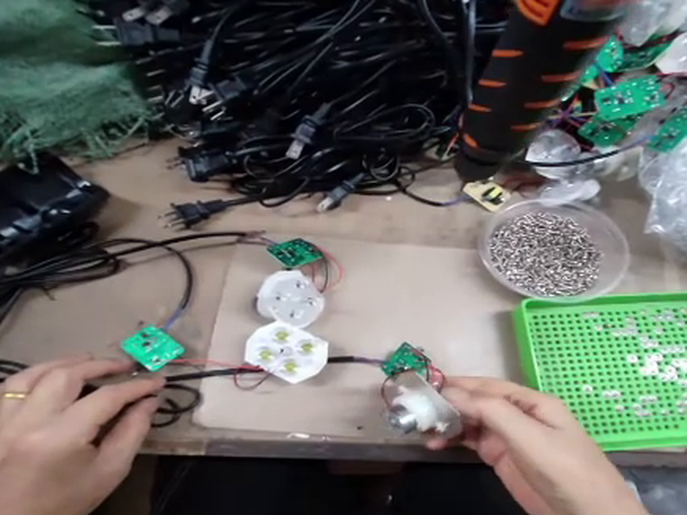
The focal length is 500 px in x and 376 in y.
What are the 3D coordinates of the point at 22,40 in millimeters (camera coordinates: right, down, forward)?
(-214, -192, 385)

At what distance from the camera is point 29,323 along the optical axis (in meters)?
0.411

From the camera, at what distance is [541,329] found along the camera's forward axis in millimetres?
381

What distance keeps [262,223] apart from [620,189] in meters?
0.333

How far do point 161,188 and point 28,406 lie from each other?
25.0 cm

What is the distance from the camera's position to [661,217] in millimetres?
383

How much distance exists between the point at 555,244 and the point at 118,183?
0.377 m

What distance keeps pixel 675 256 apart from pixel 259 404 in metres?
0.374

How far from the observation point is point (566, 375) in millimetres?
360

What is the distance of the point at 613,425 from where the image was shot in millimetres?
348

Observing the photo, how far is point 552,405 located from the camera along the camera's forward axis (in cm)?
28.5

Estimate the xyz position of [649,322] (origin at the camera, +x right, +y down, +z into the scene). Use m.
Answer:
(0.252, 0.071, 0.383)

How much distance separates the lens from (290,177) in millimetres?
434

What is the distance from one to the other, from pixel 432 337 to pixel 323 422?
0.121 meters

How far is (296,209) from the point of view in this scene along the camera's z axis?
449 mm

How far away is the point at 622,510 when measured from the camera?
0.764ft

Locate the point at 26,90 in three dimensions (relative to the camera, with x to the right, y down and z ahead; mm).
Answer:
(-230, -158, 411)
